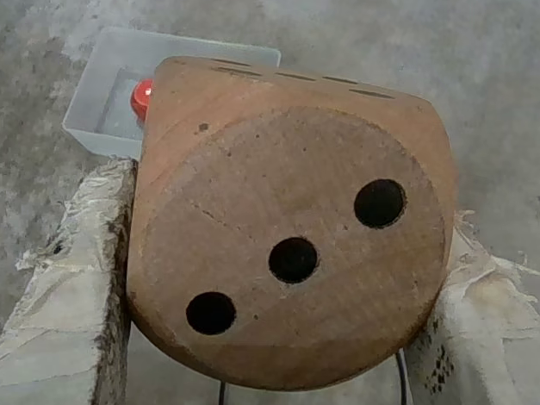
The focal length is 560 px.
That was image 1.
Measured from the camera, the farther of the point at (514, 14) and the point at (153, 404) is the point at (514, 14).
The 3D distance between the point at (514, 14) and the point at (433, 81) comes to 17 centimetres.
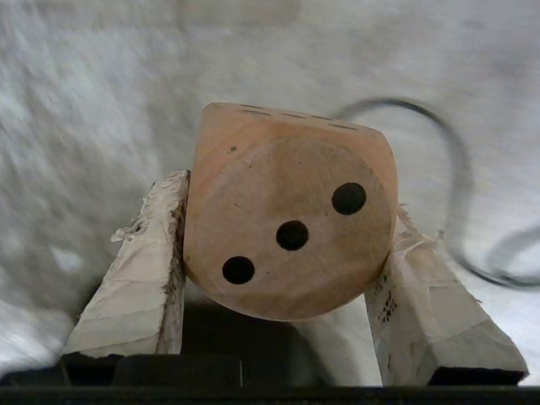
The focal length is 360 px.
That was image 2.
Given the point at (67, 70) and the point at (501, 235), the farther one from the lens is the point at (501, 235).
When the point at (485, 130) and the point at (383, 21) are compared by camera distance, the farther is the point at (485, 130).
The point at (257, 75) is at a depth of 40 centimetres.
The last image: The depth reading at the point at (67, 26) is 37 centimetres.
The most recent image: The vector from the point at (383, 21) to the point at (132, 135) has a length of 30 centimetres.
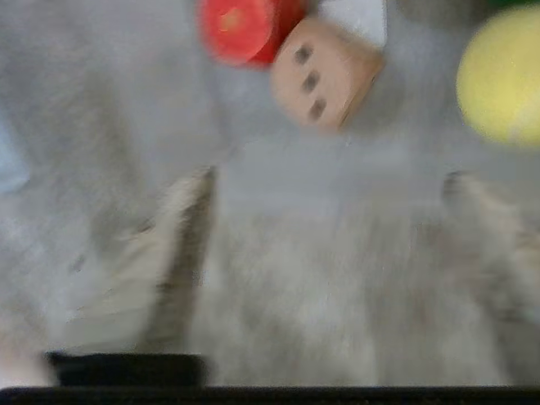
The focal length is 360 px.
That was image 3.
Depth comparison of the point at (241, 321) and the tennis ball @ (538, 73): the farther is the point at (241, 321).
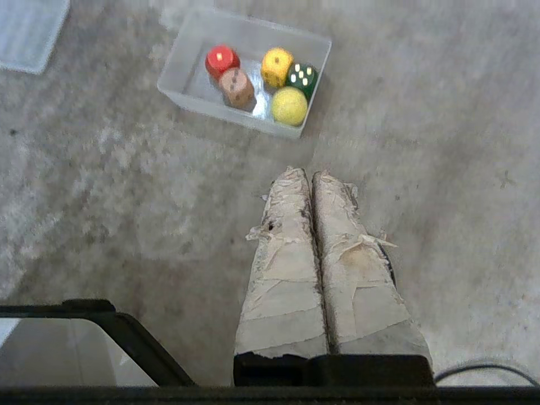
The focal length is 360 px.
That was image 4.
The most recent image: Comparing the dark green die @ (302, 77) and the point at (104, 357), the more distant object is the dark green die @ (302, 77).
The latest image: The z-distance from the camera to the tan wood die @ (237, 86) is 64 centimetres.
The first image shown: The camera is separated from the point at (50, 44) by 86 centimetres.
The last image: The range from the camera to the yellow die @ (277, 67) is 64 centimetres.
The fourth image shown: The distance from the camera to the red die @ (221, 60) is 65 centimetres.
